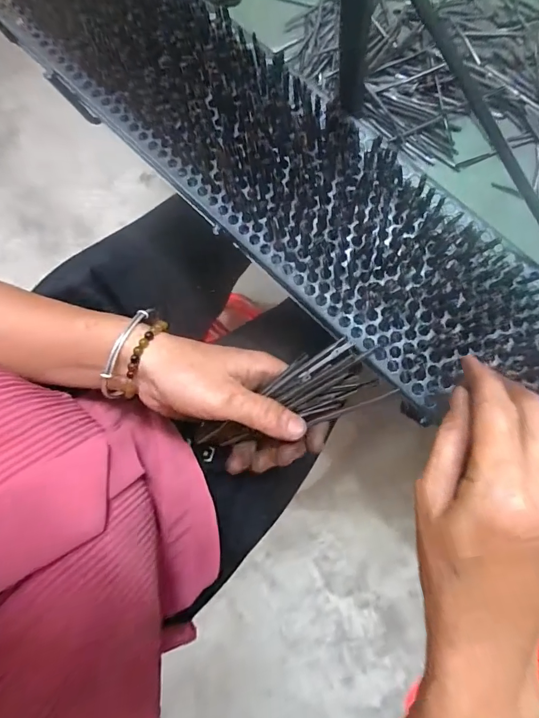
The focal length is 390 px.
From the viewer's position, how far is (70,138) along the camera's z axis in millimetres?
1087

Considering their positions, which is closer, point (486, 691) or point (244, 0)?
point (486, 691)

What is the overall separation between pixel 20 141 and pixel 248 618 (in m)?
1.405

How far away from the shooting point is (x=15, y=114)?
3.720 ft

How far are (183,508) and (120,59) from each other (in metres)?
0.378

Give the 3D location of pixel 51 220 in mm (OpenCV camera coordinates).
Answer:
(-622, -427, 1174)

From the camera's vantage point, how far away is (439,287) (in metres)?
0.268

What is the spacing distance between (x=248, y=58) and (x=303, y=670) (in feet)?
3.890

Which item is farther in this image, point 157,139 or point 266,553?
point 266,553

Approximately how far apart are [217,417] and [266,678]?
1026 millimetres

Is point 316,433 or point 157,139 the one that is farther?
point 157,139

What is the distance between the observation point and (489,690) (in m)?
0.181

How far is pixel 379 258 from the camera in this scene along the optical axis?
0.275m

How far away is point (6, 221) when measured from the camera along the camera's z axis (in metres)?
1.241

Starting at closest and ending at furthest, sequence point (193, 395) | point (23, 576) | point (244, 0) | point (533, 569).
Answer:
point (533, 569) → point (23, 576) → point (193, 395) → point (244, 0)

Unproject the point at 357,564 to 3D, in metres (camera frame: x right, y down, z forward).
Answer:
(0.211, 0.439, 0.952)

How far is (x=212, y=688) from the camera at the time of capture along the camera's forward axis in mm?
1082

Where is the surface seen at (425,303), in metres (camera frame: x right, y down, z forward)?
(0.118, -0.044, 0.271)

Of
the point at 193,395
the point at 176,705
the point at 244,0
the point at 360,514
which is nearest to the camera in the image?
the point at 193,395

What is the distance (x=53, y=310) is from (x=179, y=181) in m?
0.132

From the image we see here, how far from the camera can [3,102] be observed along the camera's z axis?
118.2 centimetres

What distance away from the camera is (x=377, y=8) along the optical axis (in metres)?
0.363

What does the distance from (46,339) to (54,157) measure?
1126 millimetres
